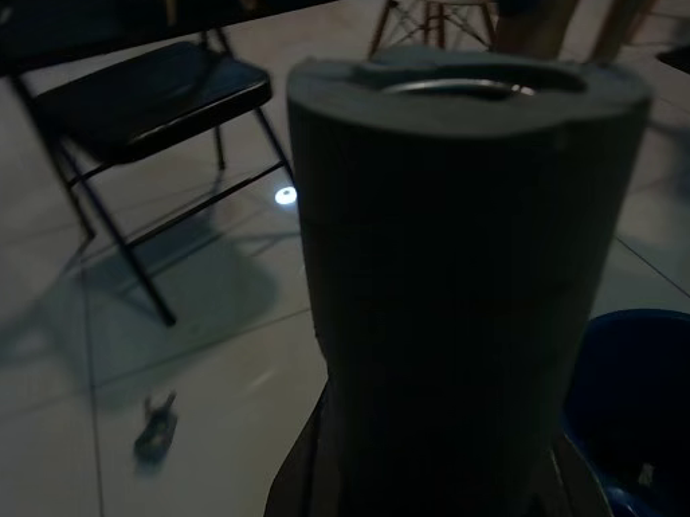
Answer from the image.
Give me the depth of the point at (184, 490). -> Somewhere near 86.1 cm.
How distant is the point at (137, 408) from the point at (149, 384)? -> Roughly 5.2 cm.
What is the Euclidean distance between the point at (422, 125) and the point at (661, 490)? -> About 85.6 cm apart.
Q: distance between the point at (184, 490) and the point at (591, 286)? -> Looks like 91.3 cm.
